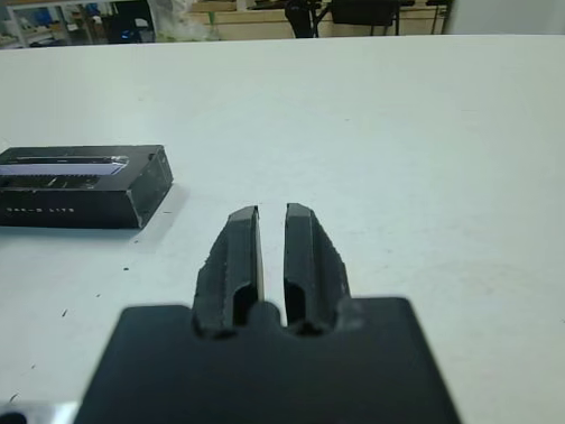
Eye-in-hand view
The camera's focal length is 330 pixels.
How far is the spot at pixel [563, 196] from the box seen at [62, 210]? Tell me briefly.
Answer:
Looks like 0.284 metres.
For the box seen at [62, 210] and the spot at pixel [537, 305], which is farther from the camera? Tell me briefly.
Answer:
The box seen at [62, 210], by depth.
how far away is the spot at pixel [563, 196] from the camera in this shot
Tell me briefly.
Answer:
Maybe 0.195 metres.
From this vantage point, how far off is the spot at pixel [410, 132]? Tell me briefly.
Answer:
About 0.276 metres from the camera.
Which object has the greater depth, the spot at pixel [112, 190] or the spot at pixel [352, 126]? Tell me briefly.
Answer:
The more distant is the spot at pixel [352, 126].
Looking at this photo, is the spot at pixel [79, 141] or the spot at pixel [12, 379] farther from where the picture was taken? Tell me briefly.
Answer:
The spot at pixel [79, 141] is more distant.
